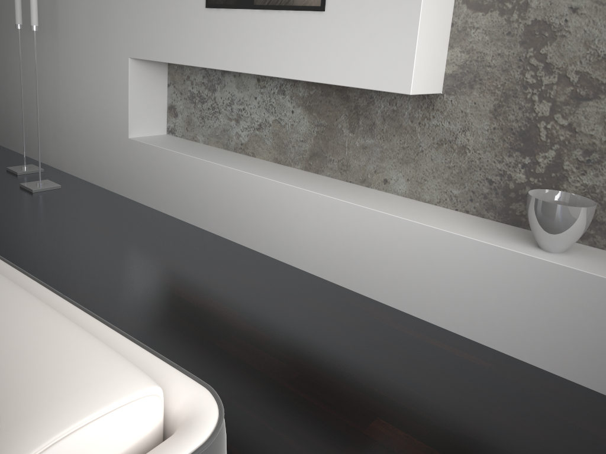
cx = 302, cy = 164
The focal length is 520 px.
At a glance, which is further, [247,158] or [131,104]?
[131,104]

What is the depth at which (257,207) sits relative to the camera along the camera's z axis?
8.43 feet

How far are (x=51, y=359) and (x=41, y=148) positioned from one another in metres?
3.86

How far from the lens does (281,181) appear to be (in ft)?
8.09

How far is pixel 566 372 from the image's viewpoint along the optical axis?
1749 mm

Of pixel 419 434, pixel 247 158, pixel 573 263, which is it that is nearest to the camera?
pixel 419 434

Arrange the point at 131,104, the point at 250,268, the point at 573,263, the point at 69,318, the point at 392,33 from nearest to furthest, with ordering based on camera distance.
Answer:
the point at 69,318 < the point at 573,263 < the point at 392,33 < the point at 250,268 < the point at 131,104

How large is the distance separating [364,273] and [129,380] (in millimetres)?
1783

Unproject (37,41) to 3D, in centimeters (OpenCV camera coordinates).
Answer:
(-192, -89, 377)

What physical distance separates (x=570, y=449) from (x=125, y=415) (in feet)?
4.67

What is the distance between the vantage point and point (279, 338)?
1.86 metres

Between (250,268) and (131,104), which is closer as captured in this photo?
(250,268)

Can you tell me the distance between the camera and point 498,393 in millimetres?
1644

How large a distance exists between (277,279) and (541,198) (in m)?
1.14

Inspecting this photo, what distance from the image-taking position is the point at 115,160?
10.9 ft

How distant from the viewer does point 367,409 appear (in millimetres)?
1526

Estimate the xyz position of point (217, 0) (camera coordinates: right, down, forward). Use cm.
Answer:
(-42, -80, 256)

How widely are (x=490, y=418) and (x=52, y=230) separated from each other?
2.19 m

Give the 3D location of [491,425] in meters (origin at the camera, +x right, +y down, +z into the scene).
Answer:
(0.54, 0.75, 1.50)

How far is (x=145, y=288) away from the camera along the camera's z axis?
7.03 feet

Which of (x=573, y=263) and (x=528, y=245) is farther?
(x=528, y=245)

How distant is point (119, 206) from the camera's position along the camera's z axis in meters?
3.11

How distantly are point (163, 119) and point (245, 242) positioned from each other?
3.82ft
